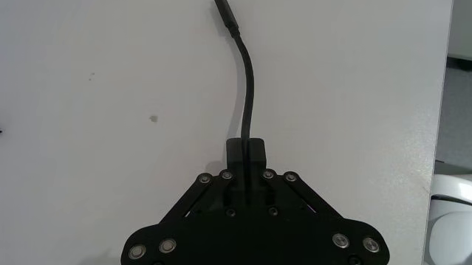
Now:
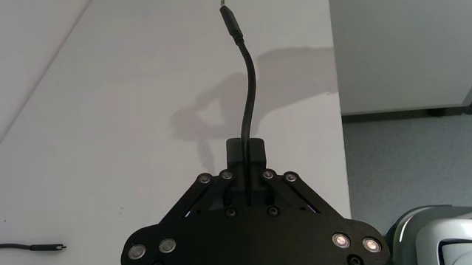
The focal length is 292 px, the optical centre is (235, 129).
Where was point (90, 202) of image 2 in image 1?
[62, 48]
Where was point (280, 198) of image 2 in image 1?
on the gripper
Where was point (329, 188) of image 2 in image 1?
[411, 106]
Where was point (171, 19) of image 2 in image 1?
out of view
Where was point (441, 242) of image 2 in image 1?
[433, 195]
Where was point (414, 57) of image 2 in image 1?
out of view
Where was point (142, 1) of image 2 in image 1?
out of view
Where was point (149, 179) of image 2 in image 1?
[152, 34]
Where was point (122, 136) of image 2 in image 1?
out of view
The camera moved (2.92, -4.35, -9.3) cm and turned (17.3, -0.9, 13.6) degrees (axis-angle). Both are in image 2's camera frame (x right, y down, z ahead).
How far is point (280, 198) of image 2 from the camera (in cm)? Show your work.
Same point in image 1: it moves with the camera, so can't triangulate
Estimated depth ≈ 14.4 cm
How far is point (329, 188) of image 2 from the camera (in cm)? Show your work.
Same point in image 1: (411, 106)
Lens distortion: small
With the camera's turn undone = (411, 106) rotated by (-17.3, 0.9, -13.6) degrees = (417, 152)
Disparity in x = 417 − 329 = 88 px
Pixels from centre = 417 − 235 = 182 px
Depth = (focal length × move right − pixels from centre × move ahead) / disparity = (292 × 2.92 − 182 × (-9.3)) / 88 = (852.64 − (-1692.6)) / 88 = 2545.24 / 88 = 28.9 cm
